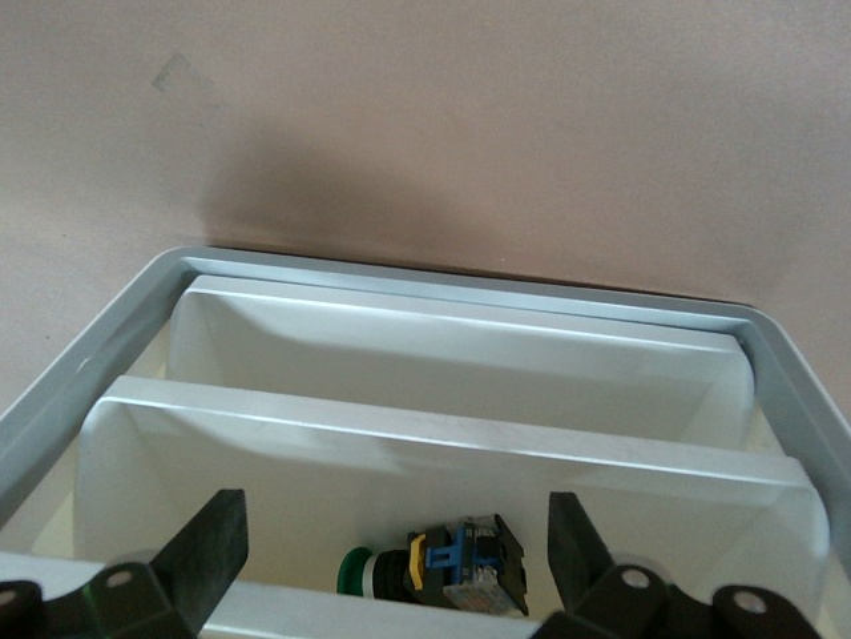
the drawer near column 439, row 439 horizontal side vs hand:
Right
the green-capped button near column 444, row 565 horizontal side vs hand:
Right
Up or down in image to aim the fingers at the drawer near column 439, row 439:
Up
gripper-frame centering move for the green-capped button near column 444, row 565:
0.016 metres to the right, then 0.039 metres down
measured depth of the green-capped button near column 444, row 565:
0.209 metres
